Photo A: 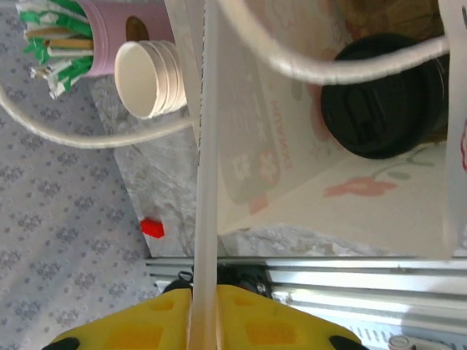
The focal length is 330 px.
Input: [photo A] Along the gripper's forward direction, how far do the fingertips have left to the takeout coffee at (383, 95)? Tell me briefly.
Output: Looks like 155 millimetres.
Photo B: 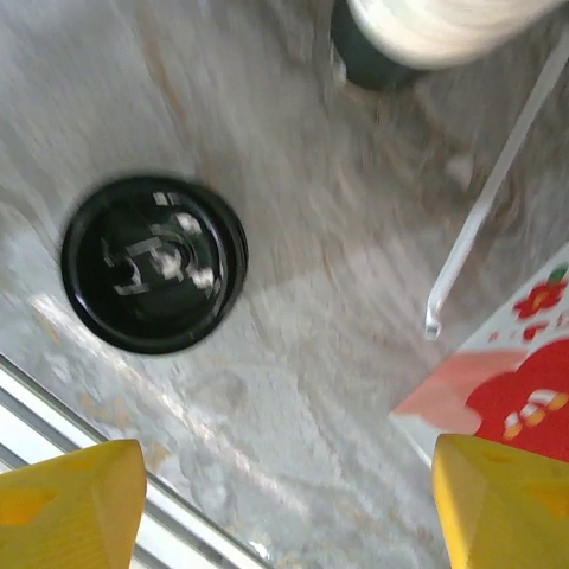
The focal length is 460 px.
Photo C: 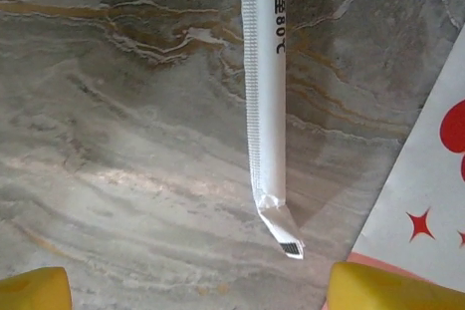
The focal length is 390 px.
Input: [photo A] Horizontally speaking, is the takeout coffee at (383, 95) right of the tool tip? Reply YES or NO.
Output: YES
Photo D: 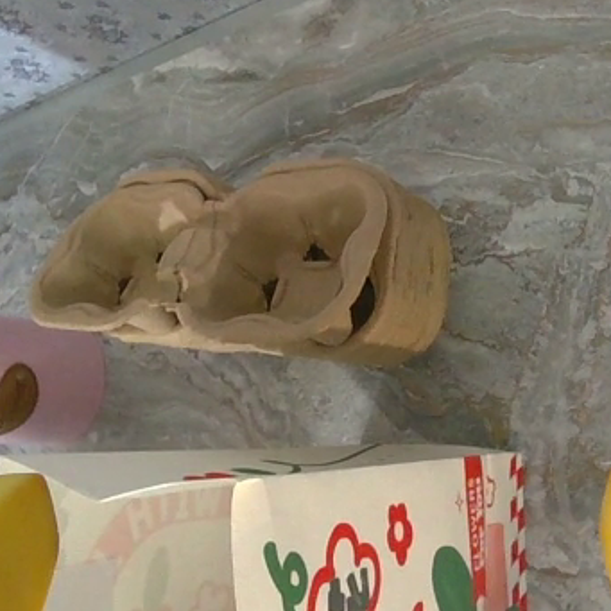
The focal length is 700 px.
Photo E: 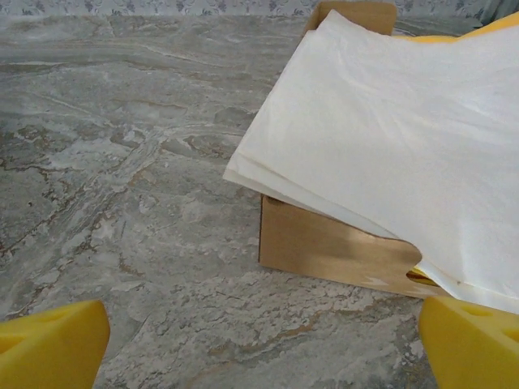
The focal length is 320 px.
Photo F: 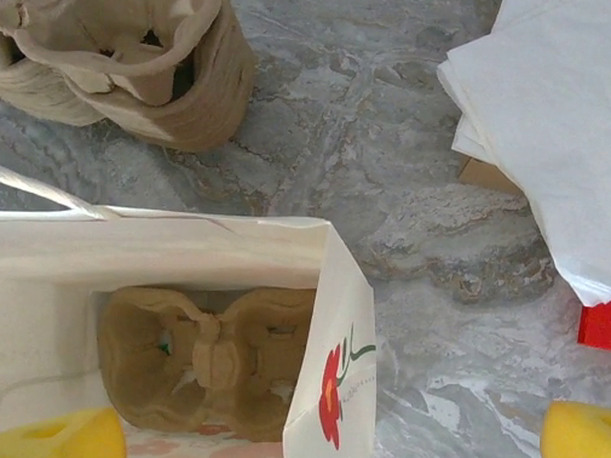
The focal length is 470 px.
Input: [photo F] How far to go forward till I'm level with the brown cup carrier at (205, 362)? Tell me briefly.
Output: About 189 millimetres, forward only.
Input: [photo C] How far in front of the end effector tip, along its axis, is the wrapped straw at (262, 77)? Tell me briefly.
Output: 38 millimetres from the fingertips.
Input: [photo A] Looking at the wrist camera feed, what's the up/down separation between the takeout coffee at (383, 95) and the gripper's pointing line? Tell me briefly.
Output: Offset is 29 millimetres up.
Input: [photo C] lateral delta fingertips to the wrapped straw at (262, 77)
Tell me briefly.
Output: Looks like 18 millimetres to the right.
